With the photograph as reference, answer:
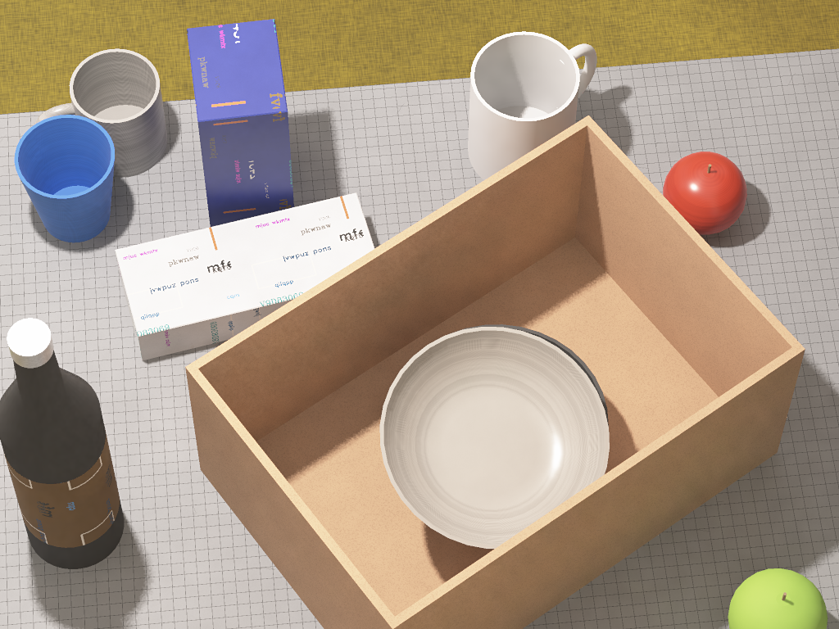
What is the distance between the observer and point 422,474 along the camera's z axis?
79.54 inches

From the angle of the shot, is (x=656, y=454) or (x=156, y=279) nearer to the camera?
(x=656, y=454)

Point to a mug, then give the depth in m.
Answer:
(120, 106), 2.272 m

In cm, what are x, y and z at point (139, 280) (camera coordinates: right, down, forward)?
(-22.7, -2.8, 214.3)

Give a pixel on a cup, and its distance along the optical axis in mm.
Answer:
(68, 175), 2221 mm

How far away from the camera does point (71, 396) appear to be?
1883mm

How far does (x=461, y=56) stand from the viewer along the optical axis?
3.07 m

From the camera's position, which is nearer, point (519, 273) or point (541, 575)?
point (541, 575)

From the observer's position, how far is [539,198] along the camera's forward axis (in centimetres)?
211.0

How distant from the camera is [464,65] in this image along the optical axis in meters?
3.06

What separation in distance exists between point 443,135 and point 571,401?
32.8 cm

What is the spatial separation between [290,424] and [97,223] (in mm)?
242

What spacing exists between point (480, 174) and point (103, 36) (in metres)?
0.96

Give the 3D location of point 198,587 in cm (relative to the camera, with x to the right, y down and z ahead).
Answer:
(-17.1, 21.2, 205.3)

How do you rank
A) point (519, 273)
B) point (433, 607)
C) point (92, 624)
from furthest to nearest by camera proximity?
point (519, 273)
point (92, 624)
point (433, 607)

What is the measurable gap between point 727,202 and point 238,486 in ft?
1.56

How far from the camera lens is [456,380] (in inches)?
80.62

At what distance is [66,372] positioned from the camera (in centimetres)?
189.6

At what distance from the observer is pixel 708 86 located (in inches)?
90.21
